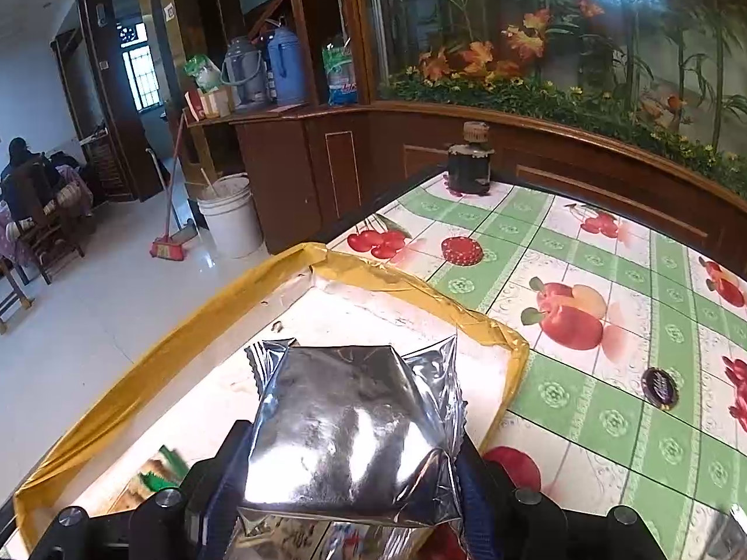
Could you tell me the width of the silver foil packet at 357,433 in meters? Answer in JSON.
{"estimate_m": 0.065}

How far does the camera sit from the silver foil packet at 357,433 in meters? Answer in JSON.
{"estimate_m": 0.102}

